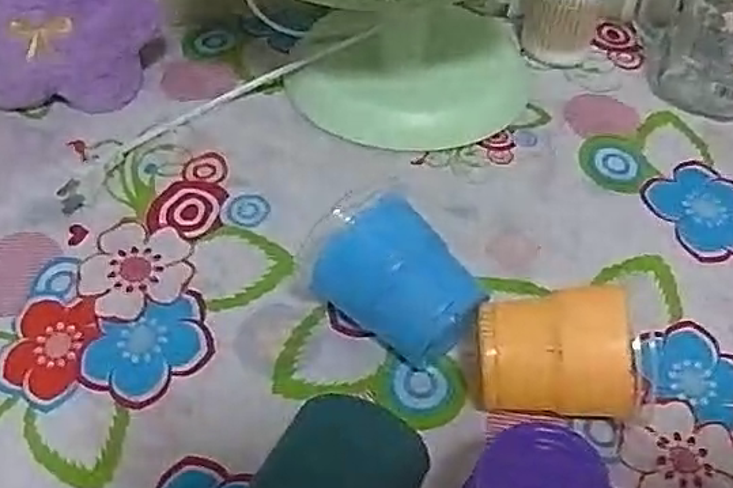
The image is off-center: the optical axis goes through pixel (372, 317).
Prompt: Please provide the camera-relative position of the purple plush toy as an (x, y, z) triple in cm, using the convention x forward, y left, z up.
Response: (50.5, 21.1, 22.8)

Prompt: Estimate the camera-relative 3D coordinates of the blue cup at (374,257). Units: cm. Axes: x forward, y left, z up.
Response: (41.2, 0.5, 4.8)

